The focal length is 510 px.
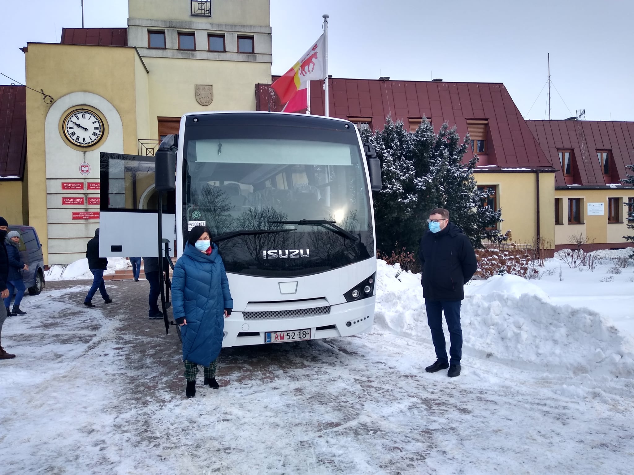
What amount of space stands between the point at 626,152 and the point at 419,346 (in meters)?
29.1

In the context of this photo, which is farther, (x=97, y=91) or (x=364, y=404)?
(x=97, y=91)

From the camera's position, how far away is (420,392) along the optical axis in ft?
16.6

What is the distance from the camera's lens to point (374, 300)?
252 inches

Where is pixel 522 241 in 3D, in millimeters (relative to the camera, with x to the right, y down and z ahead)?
(10208, 207, 25062)

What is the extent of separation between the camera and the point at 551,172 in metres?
25.7

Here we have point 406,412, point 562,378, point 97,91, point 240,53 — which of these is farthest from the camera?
point 240,53

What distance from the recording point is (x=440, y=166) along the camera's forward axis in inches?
543

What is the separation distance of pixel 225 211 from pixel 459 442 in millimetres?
3417

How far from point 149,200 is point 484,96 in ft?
75.8

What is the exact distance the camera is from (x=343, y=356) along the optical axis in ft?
21.7

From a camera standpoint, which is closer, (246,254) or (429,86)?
(246,254)

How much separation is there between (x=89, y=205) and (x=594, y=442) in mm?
19840

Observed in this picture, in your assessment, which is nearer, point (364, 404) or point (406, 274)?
point (364, 404)

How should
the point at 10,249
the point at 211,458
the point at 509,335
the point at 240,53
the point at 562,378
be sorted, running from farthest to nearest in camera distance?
the point at 240,53
the point at 10,249
the point at 509,335
the point at 562,378
the point at 211,458

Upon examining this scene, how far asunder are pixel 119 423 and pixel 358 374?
101 inches

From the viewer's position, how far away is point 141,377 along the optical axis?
577 centimetres

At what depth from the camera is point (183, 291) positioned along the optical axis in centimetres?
493

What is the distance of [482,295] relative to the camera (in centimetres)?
725

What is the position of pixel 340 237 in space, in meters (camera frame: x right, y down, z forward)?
(0.28, 0.00, 6.08)

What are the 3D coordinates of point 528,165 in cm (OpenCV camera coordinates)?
(1080, -368, 2573)

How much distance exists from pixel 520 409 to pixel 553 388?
738mm

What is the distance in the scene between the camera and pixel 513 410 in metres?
4.49
